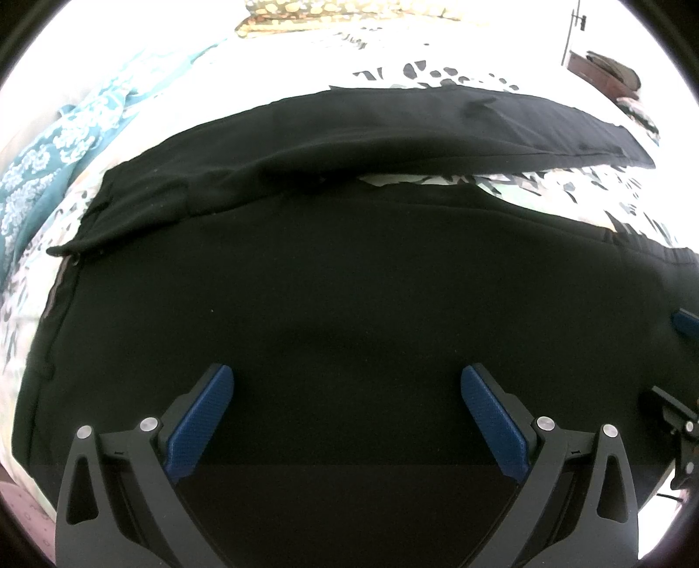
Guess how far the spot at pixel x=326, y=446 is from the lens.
The depth is 0.088 m.
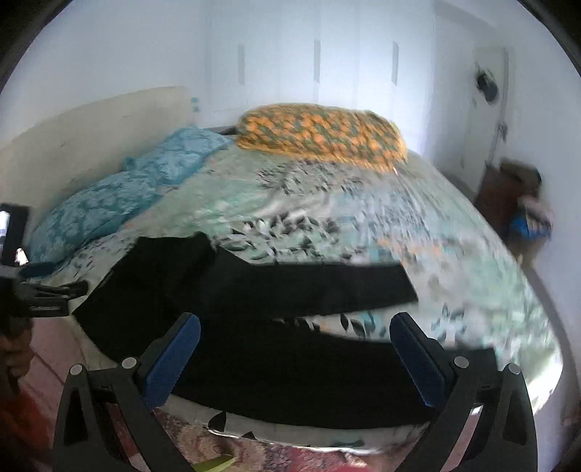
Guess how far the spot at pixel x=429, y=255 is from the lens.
The depth is 0.553 m.
